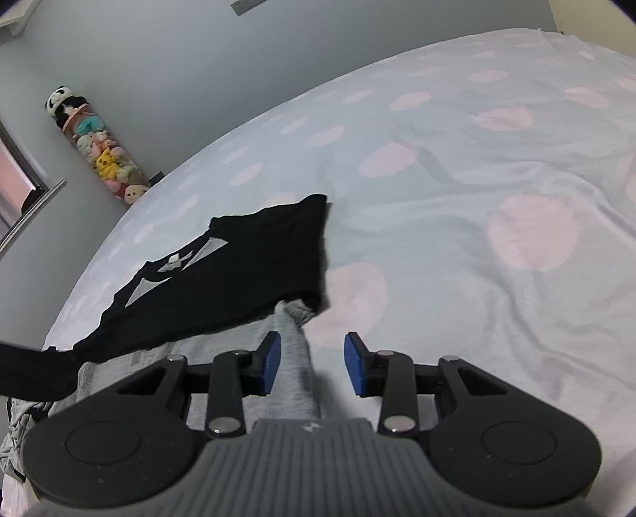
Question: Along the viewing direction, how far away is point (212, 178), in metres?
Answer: 0.564 m

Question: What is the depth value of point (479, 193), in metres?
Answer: 0.197 m

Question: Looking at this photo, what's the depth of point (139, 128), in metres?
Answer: 1.428 m

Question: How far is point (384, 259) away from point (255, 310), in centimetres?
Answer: 10.6 cm

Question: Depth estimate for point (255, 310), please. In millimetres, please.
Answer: 224 mm

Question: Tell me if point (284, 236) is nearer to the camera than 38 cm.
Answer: yes

